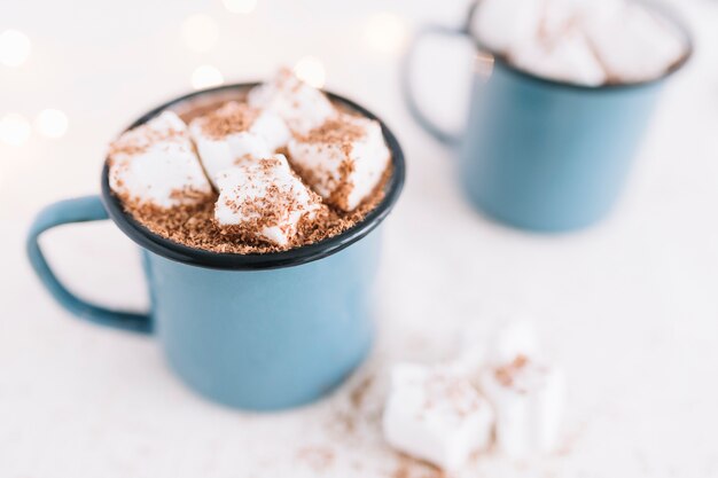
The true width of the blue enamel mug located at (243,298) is 8.9 cm.
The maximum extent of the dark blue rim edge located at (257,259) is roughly 7.4 cm.
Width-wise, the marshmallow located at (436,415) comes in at 2.9 cm.
